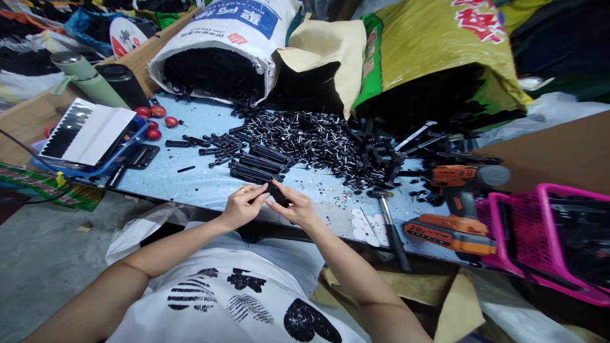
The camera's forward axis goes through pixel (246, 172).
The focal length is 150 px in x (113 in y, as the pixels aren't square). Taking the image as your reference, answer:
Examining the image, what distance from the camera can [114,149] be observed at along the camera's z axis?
0.398 m

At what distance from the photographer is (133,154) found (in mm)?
450

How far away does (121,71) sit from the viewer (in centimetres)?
41.4

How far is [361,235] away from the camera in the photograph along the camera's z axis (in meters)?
0.401

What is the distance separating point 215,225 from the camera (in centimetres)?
28.8

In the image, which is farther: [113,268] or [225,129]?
[225,129]

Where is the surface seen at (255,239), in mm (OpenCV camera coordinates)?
(35, 332, 560)

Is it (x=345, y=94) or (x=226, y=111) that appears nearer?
(x=345, y=94)

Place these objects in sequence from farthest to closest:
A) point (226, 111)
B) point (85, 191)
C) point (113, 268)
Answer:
1. point (85, 191)
2. point (226, 111)
3. point (113, 268)

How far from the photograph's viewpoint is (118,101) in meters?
0.455

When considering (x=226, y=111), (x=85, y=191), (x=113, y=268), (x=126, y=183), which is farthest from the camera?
(x=85, y=191)

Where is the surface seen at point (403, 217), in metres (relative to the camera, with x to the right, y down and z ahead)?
(0.460, 0.176, 0.443)

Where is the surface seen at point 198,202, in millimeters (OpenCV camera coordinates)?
(-129, 109, 407)

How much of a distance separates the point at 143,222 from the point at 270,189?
57.7 cm

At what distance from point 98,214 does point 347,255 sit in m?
1.366

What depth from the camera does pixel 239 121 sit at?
57.9cm

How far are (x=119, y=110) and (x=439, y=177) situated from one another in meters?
0.843

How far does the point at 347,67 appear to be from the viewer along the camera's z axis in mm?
456

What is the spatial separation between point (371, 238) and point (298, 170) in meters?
0.304

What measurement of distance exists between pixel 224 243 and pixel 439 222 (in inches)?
20.47

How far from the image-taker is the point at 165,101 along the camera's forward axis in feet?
1.970

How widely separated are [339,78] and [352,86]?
4.27 inches
